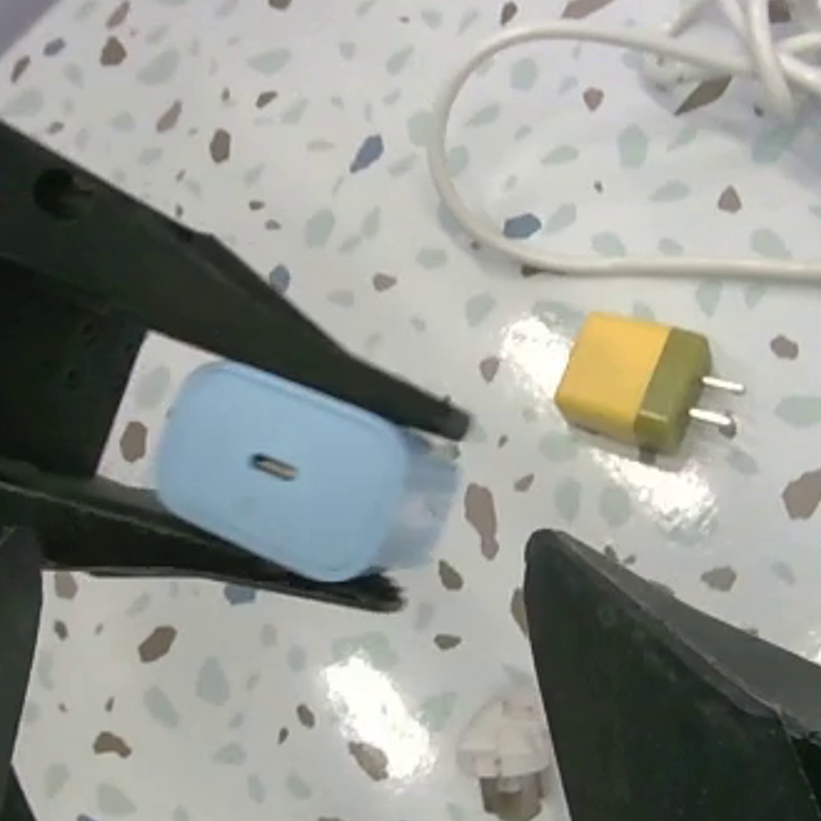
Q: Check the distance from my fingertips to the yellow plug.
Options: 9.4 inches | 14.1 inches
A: 9.4 inches
